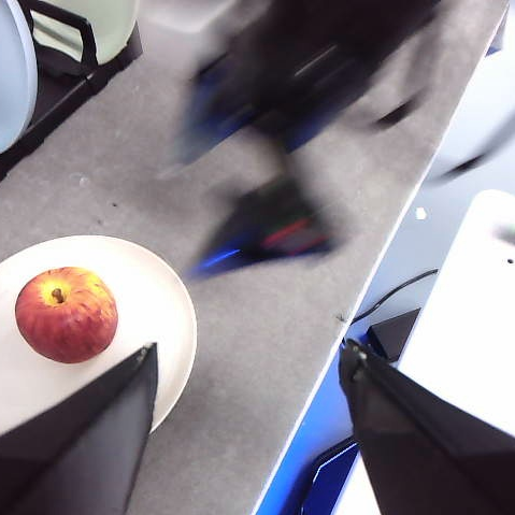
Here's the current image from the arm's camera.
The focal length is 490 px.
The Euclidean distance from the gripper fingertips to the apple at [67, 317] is 9.9 in.
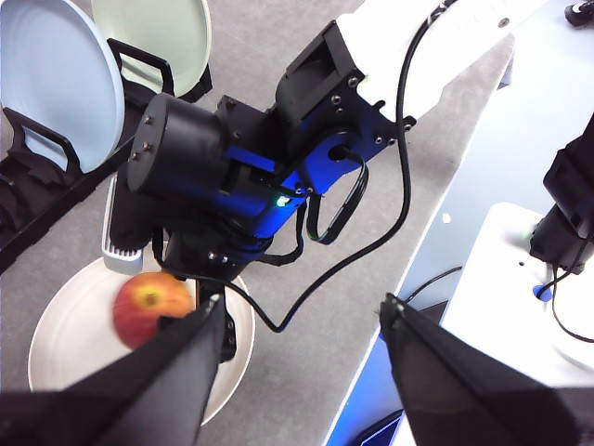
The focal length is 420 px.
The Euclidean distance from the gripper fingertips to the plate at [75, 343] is 13.9 in.
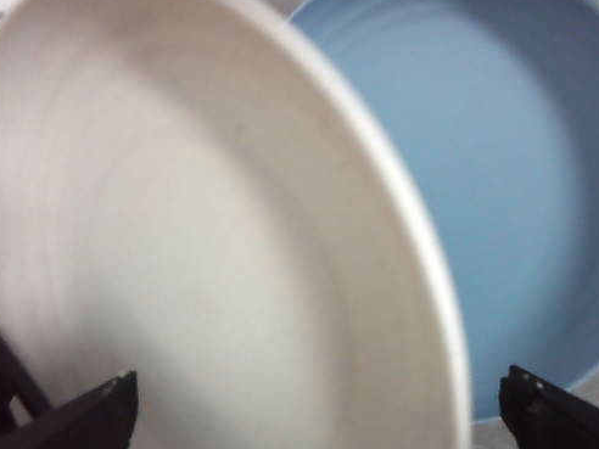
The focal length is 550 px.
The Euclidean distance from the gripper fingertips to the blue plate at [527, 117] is 6.0 in.
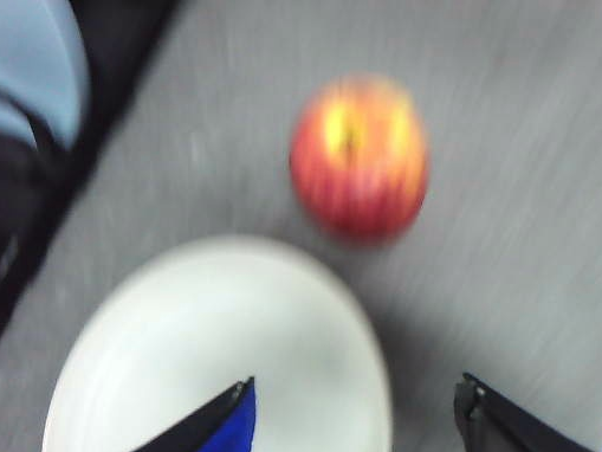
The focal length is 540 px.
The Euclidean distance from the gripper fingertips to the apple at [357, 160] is 6.2 in.
